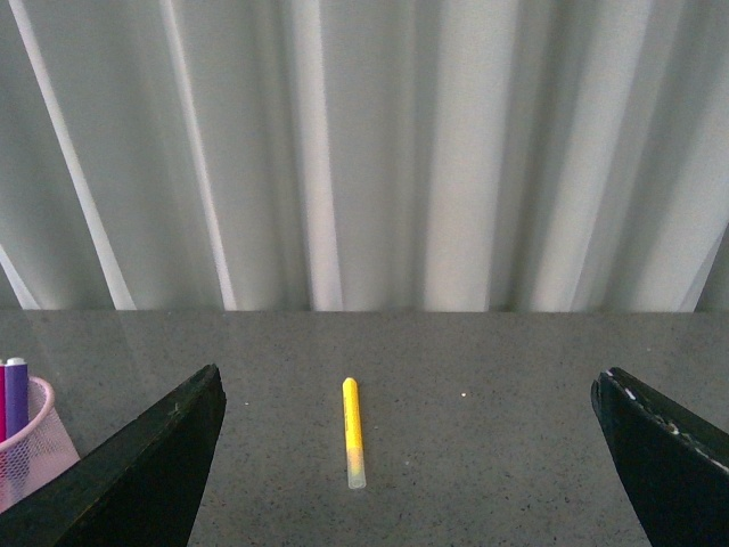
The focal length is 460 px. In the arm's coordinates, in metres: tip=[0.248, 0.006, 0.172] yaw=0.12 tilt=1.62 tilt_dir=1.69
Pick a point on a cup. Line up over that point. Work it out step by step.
Cup: pixel (31, 448)
Going straight down, the gripper lands: below the picture
Offset right in the picture ≈ -0.275 m
Offset up in the picture ≈ 0.170 m
Picture right, in the arm's axes = (cos(yaw), sin(yaw)) = (cos(0.12), sin(0.12)) = (0.993, 0.120)
Picture up, in the arm's axes = (-sin(yaw), cos(yaw)) = (-0.120, 0.993)
Move = offset right × picture right + offset up × picture up = -0.275 × (0.993, 0.120) + 0.170 × (-0.120, 0.993) = (-0.293, 0.136) m
New position = tip + move = (0.248, 0.006) + (-0.293, 0.136) = (-0.045, 0.142) m
Distance to move = √((-0.293)² + 0.136²) = 0.323 m
Already lined up (within 0.02 m)? 0.323 ≥ 0.02, so no
